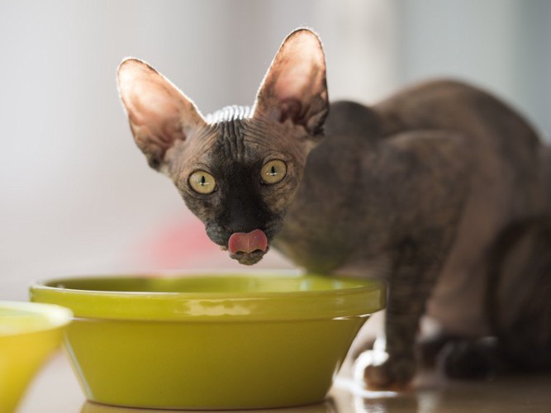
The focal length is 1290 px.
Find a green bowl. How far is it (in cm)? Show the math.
Position in the image: (211, 337)
Edges: (65, 339), (382, 305)
Size in the image = sqrt((382 - 65)**2 + (339 - 305)**2) = 319 px
True size ~ 16.3 cm
Distance from the camera = focal length * true size / size in the image = 1290 * 16.3 / 319 = 65.9 cm
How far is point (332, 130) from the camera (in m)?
0.797
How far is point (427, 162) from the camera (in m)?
0.808
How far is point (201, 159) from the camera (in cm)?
67.9
